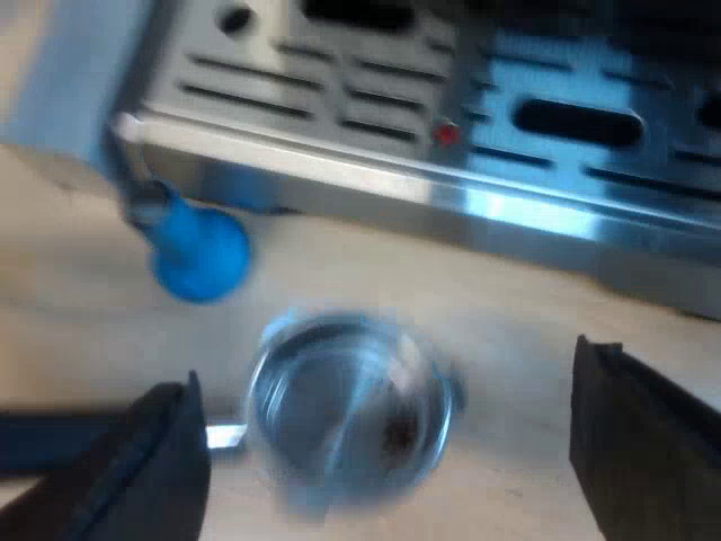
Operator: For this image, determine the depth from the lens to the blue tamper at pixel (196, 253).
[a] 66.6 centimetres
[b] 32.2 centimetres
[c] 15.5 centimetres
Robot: b
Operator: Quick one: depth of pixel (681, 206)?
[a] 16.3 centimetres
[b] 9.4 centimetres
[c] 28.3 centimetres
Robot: c
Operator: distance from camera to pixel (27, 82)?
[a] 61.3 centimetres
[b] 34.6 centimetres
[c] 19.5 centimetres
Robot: b
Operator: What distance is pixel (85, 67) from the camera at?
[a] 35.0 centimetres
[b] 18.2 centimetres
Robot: a
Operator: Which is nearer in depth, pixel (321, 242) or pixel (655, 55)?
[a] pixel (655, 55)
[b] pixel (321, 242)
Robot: a
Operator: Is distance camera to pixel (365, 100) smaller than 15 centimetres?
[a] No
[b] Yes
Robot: a
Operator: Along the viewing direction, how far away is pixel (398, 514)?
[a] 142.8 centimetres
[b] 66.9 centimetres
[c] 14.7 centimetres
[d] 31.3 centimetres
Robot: d
